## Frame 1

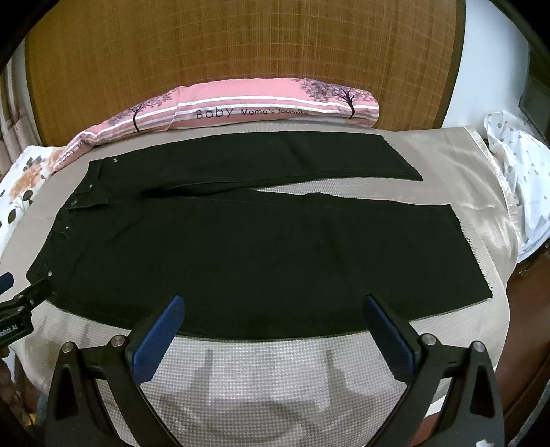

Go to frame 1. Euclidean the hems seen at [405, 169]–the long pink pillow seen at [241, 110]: 40.6 centimeters
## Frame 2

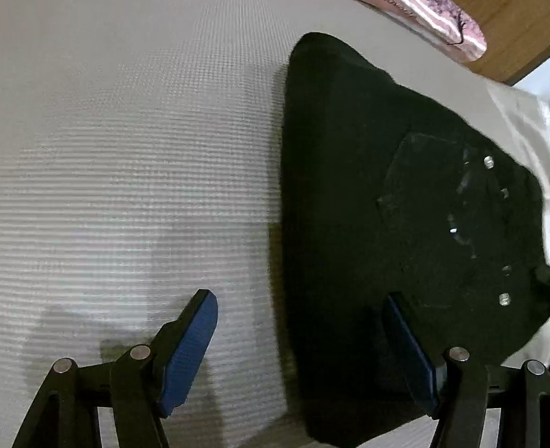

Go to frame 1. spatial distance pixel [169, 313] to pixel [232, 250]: 15.1 centimeters
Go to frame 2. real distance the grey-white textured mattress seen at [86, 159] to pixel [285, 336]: 13.6 centimeters
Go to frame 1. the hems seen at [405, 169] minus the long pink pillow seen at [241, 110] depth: -7.3 centimeters
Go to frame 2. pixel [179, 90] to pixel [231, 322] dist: 13.7 centimeters
